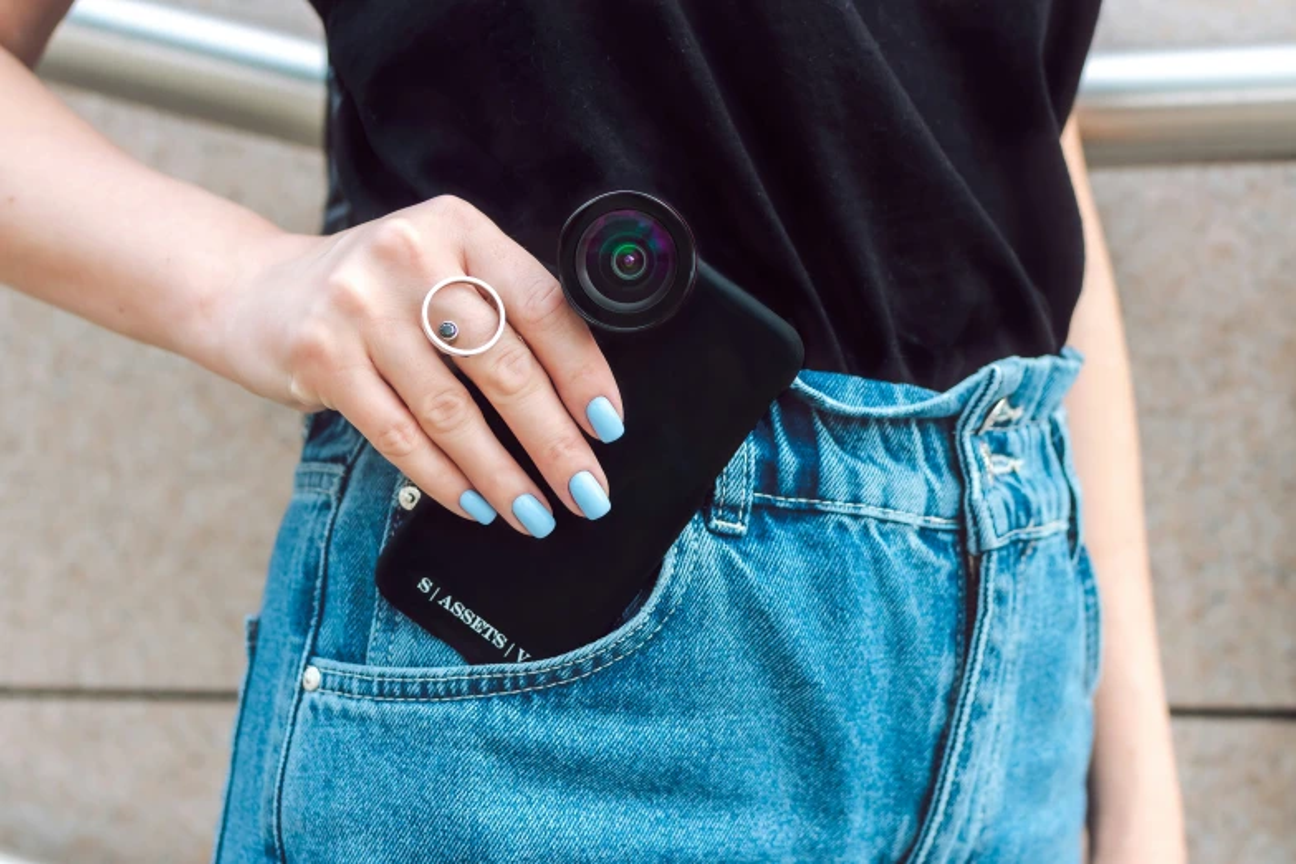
Measured in 3D, the distance from the silver ring seen at x=434, y=330 to the black smartphone seen at x=651, y=467 is 8.1 cm.
Measured in 3D, the distance from the camera lens glass seen at x=626, y=260 to pixel x=606, y=725 is 14.6 cm.
Measured in 3D, the distance from pixel x=619, y=477 to pixel x=815, y=206 is 12.1 cm.
The camera lens glass seen at x=626, y=260 is at a depth of 35.7 cm.
The distance from the camera to the silver ring seen at x=434, y=330 is 37.1 cm.
In camera coordinates, the black smartphone seen at x=651, y=467 has a depth of 38.4 cm.
Pixel x=619, y=477 sits 38.7 cm from the camera.
